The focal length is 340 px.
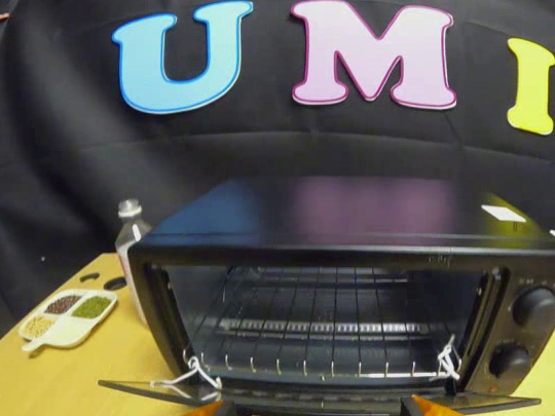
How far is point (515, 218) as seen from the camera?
0.235 meters

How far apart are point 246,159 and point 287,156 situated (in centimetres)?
8.6

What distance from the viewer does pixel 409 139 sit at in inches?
26.64

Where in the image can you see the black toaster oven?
(350, 299)

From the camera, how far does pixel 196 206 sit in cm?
29.0

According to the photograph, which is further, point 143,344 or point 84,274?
point 84,274

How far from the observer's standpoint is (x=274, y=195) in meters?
0.315

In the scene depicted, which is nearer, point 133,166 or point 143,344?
point 143,344

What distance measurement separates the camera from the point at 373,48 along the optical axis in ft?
2.078

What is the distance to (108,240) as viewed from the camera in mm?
733

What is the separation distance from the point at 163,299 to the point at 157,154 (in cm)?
54.8

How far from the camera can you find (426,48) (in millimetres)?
622

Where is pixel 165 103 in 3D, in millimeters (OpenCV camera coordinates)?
(-242, -268, 673)

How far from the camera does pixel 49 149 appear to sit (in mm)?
663

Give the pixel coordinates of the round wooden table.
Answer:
(0, 412)

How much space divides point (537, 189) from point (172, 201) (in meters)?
0.891

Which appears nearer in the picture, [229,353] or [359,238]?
[359,238]

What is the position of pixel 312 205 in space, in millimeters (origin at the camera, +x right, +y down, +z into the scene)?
(28, -2, 273)

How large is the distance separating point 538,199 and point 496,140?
0.224 metres
